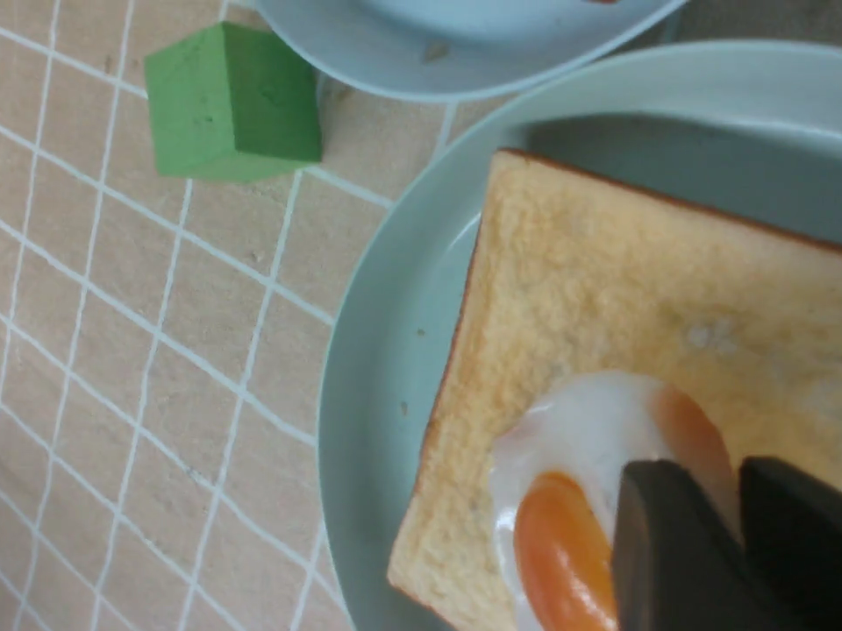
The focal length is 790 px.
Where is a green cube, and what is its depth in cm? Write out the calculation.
Location: (231, 81)
Edges: (149, 111), (315, 92)
Span in the image = √((315 − 149)² + (111 − 92)²) = 167 px
Actual span ≈ 4.8 cm
Distance = focal length × actual span / span in the image = 790 × 4.8 / 167 = 22.7 cm
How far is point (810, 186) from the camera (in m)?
0.157
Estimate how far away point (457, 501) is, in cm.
19.4
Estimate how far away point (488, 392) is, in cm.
18.5
